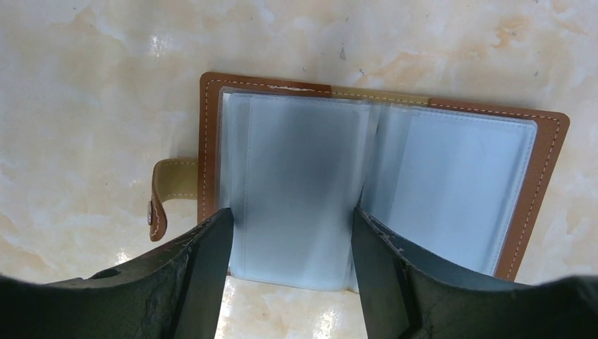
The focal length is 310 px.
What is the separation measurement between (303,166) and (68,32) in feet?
0.393

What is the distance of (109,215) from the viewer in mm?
158

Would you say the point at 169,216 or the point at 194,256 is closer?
the point at 194,256

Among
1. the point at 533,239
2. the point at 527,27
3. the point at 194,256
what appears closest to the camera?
the point at 194,256

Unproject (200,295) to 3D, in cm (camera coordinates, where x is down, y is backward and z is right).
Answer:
(3.9, -9.5, -3.1)

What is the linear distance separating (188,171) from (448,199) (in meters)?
0.124

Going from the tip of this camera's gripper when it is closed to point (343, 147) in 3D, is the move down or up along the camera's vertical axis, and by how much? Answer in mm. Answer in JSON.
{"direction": "up", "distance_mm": 31}

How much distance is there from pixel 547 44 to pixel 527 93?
0.021 m

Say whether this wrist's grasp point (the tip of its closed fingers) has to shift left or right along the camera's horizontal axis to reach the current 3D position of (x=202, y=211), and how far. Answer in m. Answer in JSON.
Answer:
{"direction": "left", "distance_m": 0.045}

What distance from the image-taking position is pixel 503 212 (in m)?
0.145

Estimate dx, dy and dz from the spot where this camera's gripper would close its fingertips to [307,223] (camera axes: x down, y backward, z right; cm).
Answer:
(0.4, 0.4, 0.8)

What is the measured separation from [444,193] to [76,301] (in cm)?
13.9

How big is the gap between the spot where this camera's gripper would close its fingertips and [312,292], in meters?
0.053

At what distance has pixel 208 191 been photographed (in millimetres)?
150

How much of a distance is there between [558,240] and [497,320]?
0.156m

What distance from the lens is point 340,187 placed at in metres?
0.139

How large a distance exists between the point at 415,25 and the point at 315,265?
11.9 cm

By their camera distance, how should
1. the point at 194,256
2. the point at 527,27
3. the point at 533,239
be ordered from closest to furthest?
the point at 194,256 < the point at 527,27 < the point at 533,239

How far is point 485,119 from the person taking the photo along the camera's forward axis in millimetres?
133

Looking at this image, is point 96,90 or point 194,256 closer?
point 194,256

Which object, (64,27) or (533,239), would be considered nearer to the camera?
(64,27)

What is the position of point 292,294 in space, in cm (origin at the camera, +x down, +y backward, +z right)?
(6.8, -17.0, -0.4)

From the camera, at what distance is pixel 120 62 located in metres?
0.136

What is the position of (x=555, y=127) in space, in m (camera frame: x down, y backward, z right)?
(-0.020, -0.140, 0.119)

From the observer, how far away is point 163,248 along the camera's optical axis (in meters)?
0.093

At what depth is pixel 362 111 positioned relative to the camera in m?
0.130

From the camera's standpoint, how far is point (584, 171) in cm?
14.8
